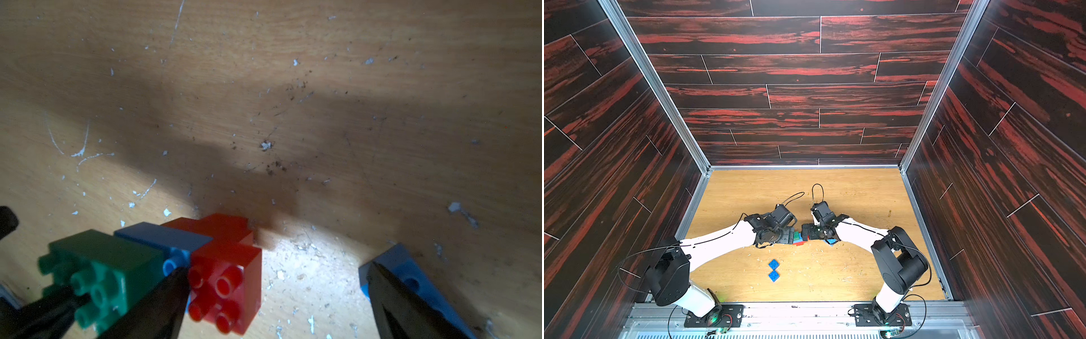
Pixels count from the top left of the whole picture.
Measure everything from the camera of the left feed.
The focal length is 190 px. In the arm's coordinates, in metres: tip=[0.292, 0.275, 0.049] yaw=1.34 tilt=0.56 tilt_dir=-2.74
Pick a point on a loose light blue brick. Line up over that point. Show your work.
Loose light blue brick: pixel (417, 278)
Going straight down, the gripper lands at: (294, 243)
Error right in the picture ~ 0.065 m
Error up in the picture ~ 0.002 m
Picture right, in the arm's axes = (cos(yaw), sin(yaw)) = (cos(1.34), sin(1.34)) = (0.229, 0.973)
Picture up, in the arm's axes = (-sin(yaw), cos(yaw)) = (-0.973, 0.229)
Move = error right * picture right + error up * picture up = 0.065 * (0.229, 0.973) + 0.002 * (-0.973, 0.229) = (0.013, 0.064) m
Target = tip + move = (0.292, 0.275) + (0.013, 0.064) = (0.305, 0.339) m
Length of the move = sqrt(0.013**2 + 0.064**2) = 0.065 m
Already lined up (within 0.02 m)? 0.065 >= 0.02, so no
